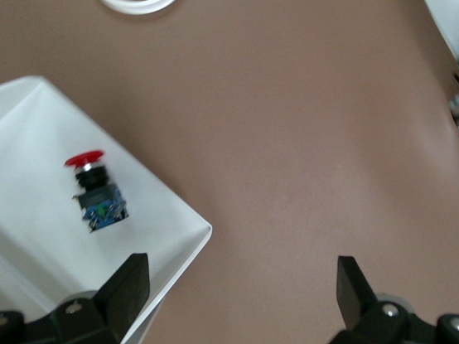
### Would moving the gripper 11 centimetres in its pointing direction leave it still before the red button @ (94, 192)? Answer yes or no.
Yes.

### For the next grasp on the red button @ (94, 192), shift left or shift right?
Left.

